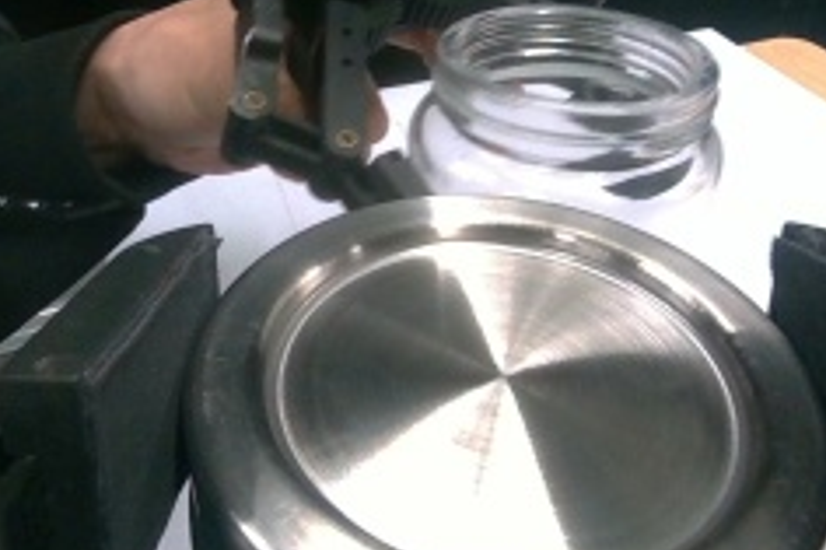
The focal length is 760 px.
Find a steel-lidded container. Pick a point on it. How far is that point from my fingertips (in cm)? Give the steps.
Where the fingertips would meet: pixel (485, 271), depth ≈ 11.2 cm
Steel-lidded container: pixel (505, 439), depth ≈ 7.6 cm
Ahead = object depth - fingertip depth = 7.6 - 11.2 = -3.6 cm
Right of the fingertips ≈ -0.1 cm
Down from the fingertips ≈ 1.5 cm
Total distance = √(ahead² + right² + down²) = √((-3.6)² + (-0.1)² + 1.5²) = 3.9 cm
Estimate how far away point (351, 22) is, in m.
0.194
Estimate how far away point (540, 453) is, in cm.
7.5
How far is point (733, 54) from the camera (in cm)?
61.2
